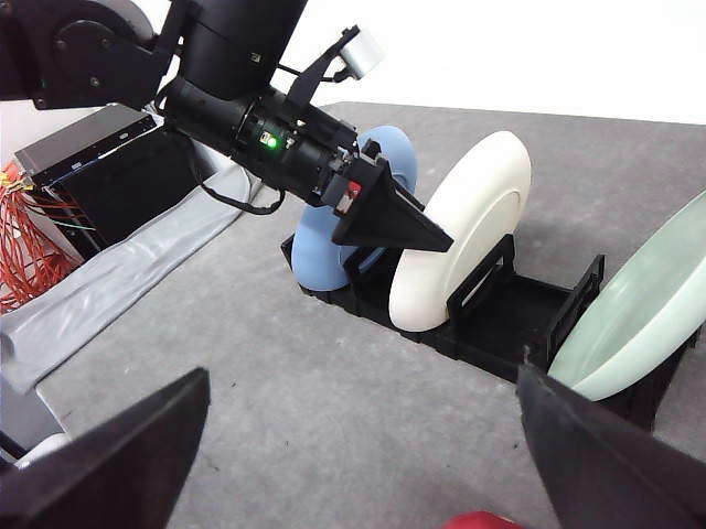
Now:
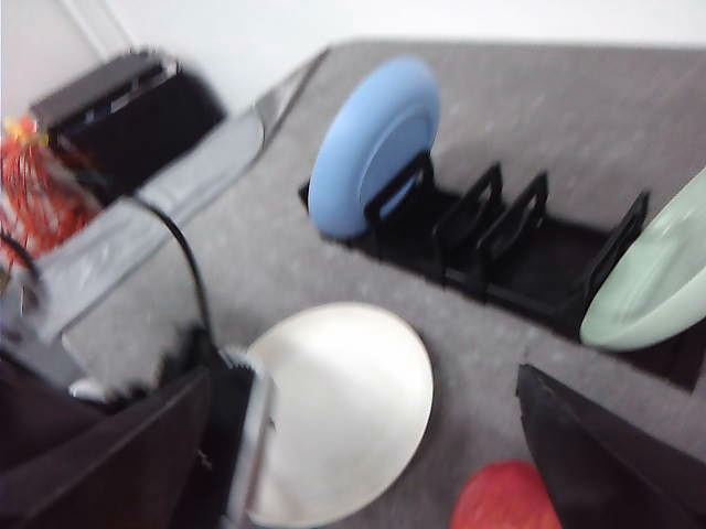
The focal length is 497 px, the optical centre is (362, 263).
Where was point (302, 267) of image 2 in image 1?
[282, 319]
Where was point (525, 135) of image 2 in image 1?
hidden
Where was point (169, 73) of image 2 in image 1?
[159, 124]
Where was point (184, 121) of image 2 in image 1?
[171, 172]
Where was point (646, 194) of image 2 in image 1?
[603, 256]
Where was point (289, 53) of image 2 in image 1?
hidden
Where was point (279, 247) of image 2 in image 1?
[260, 299]
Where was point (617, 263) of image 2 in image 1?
[578, 321]
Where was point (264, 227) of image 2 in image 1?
[246, 279]
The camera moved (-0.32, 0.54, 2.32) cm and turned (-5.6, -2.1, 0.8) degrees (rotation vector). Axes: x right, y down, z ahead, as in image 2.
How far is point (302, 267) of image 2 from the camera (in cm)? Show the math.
In image 1: (282, 319)
Lens distortion: small
Corrected for the turn = (282, 319) rotated by (5.6, 2.1, -0.8) degrees = (301, 271)
Parallax in y = 271 − 267 = 4 px, too small to triangulate
Depth by eye ≈ 58.7 cm
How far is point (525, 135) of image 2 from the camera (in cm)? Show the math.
In image 1: hidden, so can't triangulate
Depth by eye ≈ 61.9 cm
